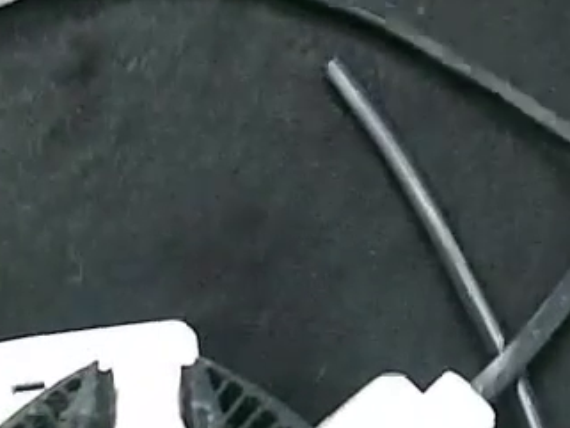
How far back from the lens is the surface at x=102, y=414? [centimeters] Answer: 11.9cm
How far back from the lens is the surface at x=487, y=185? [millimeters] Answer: 171mm
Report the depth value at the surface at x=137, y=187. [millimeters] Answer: 169mm
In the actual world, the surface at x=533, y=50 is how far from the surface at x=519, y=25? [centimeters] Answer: 0.6cm
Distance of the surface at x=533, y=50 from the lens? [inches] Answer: 7.0in
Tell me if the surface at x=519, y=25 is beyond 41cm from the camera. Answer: no
